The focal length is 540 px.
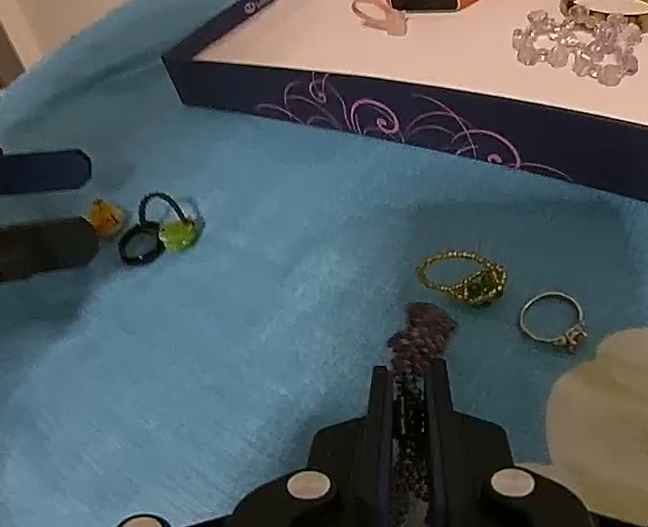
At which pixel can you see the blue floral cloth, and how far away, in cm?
(191,389), 16.3 cm

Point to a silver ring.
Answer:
(554,323)

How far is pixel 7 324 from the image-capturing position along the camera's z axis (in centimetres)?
21.2

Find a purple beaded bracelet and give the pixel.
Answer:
(419,336)

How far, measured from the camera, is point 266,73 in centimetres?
22.7

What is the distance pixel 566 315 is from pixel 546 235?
3.2 centimetres

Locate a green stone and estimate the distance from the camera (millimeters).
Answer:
[472, 286], 155 millimeters

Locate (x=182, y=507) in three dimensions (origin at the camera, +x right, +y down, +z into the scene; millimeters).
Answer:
(-42, 68, 138)

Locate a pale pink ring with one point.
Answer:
(379, 17)

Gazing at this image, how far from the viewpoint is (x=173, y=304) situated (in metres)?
0.190

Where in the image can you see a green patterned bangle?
[616, 3]

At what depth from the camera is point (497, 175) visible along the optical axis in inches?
7.21

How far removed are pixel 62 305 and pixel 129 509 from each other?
0.102m

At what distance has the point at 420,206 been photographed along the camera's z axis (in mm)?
184

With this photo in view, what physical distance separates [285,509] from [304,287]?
107 millimetres

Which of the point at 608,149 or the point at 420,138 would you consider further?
the point at 420,138

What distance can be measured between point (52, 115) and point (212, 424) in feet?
0.978

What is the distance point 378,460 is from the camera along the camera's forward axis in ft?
0.283

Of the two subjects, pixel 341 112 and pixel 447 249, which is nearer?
pixel 447 249

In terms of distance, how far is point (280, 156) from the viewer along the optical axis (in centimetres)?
22.9

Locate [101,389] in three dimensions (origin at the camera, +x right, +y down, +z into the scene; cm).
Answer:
(-7.9, 4.4, 17.4)

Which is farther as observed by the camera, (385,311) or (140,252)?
(140,252)

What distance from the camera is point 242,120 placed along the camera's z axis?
10.22 inches
